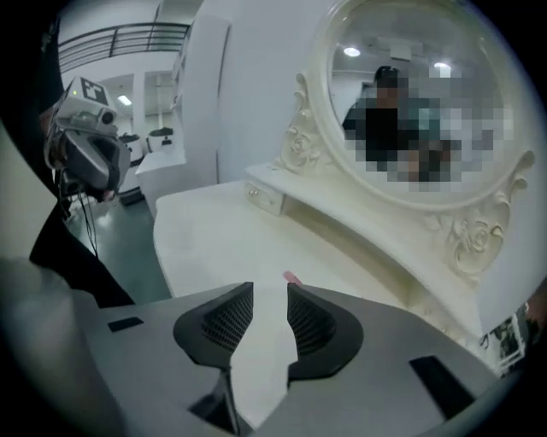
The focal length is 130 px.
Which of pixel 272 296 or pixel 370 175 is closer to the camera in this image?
pixel 272 296

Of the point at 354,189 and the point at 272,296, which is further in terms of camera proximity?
the point at 354,189

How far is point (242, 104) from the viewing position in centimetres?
53.4

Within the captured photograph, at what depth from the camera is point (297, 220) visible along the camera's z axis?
0.36 m

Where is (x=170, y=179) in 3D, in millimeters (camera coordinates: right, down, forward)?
(-719, -287, 761)

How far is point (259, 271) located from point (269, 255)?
1.69 inches

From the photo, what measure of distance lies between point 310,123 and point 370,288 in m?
0.44

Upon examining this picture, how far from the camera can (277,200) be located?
0.34 meters

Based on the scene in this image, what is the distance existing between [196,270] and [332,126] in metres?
0.44

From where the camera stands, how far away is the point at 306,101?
288 mm

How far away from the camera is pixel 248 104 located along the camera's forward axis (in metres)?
0.50

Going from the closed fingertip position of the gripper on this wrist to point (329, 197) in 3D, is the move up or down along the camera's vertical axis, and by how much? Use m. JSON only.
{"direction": "up", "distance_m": 0.111}

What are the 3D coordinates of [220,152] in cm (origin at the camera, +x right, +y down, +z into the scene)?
(-38.6, -50.8, 86.7)

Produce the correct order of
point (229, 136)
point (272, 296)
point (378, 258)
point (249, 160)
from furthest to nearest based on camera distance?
point (229, 136), point (249, 160), point (378, 258), point (272, 296)

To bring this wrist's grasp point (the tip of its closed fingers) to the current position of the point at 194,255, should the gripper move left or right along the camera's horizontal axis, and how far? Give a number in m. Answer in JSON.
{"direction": "left", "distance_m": 0.141}

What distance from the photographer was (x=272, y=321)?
0.503 feet

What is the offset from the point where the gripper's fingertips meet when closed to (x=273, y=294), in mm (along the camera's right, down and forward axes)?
(10, 65, 81)

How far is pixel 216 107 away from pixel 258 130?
53.0cm

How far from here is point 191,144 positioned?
73.0 centimetres

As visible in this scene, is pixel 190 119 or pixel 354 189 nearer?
pixel 354 189

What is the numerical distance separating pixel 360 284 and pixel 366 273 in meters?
0.04

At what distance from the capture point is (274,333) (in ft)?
0.46

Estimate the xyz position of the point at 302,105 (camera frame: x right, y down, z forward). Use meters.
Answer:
(0.091, -0.340, 0.303)

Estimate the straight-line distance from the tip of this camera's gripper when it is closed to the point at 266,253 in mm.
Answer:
150

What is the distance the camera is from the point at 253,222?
332mm

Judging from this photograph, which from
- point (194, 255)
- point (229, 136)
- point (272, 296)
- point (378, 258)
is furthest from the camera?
point (229, 136)

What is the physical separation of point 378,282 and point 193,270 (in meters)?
0.37
